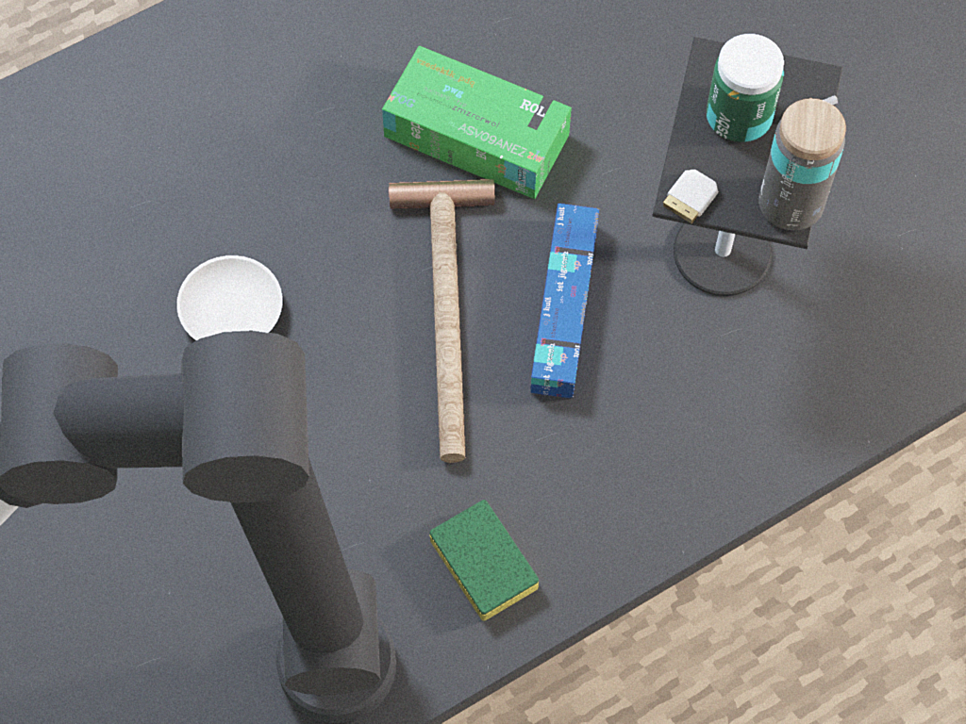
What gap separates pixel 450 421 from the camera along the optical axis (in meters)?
2.048

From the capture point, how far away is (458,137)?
215.1 cm

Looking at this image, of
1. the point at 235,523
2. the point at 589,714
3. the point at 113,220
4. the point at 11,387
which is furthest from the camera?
the point at 589,714

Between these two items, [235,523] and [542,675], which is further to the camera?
[542,675]

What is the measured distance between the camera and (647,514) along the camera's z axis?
203.5cm

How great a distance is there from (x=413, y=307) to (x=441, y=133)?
18.6 centimetres

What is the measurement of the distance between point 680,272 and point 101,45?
68.4cm

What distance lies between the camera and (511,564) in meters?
1.985

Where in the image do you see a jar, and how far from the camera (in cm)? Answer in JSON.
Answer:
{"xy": [745, 88], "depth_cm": 186.3}

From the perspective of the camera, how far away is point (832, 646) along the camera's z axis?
2752mm

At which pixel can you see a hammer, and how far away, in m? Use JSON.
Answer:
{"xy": [445, 292], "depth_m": 2.109}

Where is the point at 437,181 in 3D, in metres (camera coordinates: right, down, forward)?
(-0.048, -0.190, 2.170)

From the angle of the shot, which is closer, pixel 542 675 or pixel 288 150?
pixel 288 150

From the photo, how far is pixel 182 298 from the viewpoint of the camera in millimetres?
2109

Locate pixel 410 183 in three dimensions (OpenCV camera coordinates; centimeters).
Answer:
(-7.6, -18.7, 216.4)

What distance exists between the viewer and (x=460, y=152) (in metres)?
2.169

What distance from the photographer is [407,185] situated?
2.162m

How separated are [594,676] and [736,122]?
104.3 centimetres

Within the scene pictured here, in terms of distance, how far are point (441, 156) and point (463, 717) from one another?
0.855 metres
